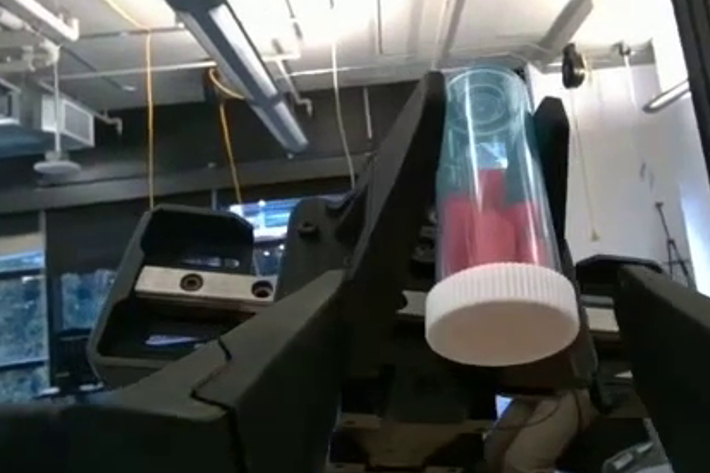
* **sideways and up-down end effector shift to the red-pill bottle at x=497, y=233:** right by 2 millimetres, up by 15 millimetres
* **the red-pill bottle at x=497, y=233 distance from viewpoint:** 100 millimetres
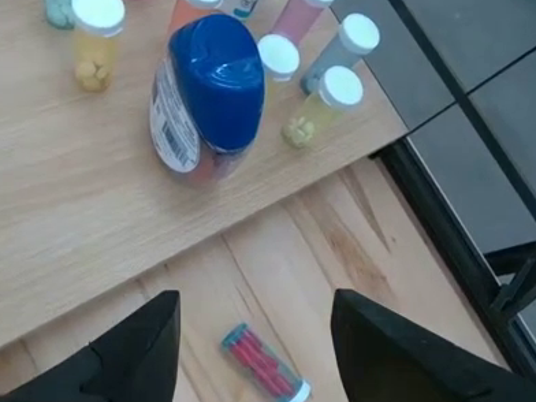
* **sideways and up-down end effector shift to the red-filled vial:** right by 19 millimetres, down by 131 millimetres
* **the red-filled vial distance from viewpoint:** 295 millimetres
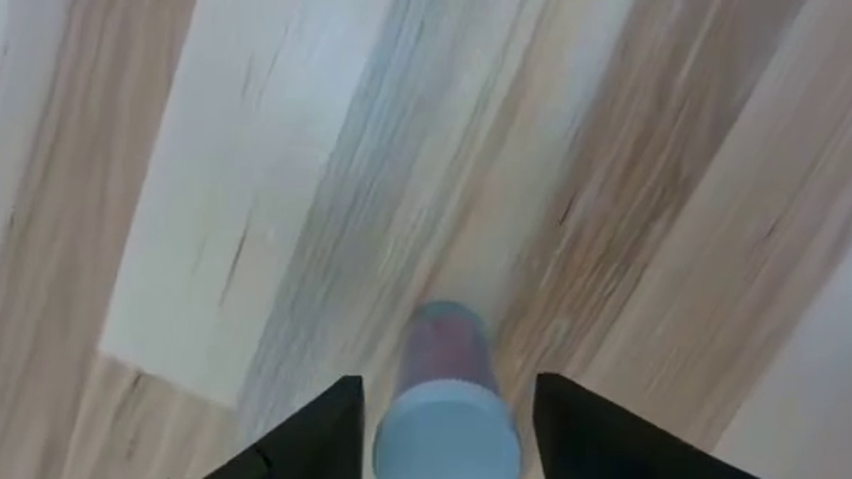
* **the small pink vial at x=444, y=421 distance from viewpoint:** 93 millimetres
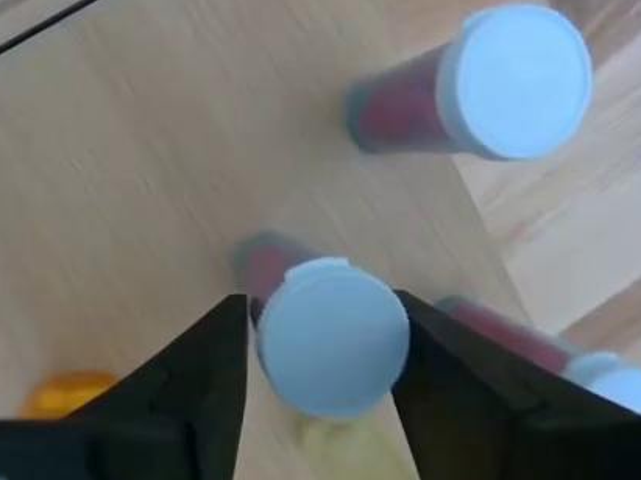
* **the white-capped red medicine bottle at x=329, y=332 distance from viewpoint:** 82 millimetres
